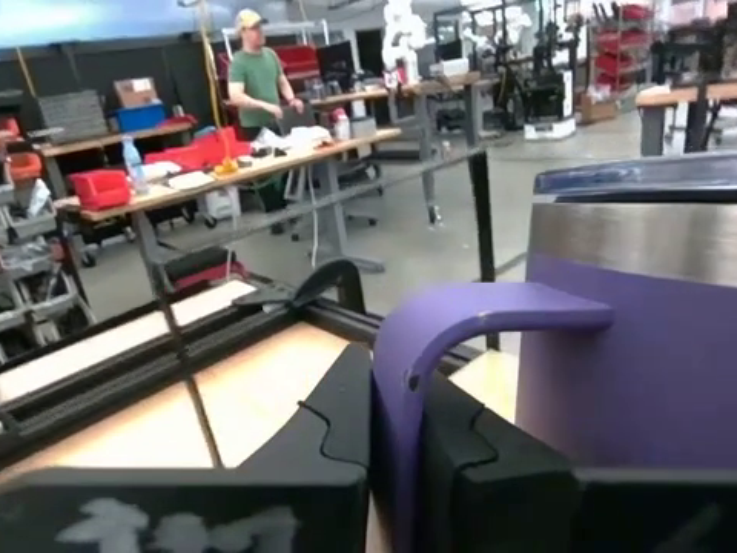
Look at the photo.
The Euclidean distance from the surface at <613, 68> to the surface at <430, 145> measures 2.8 m.
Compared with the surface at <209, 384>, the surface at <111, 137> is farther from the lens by 3.2 m.
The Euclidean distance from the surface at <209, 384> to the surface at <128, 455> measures 0.1 m.
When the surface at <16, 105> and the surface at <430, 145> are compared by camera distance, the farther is the surface at <430, 145>.
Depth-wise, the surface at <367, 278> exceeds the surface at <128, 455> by 2.5 m.
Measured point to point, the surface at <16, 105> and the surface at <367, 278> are 1.8 m apart.
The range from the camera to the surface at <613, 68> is 5.3 m.
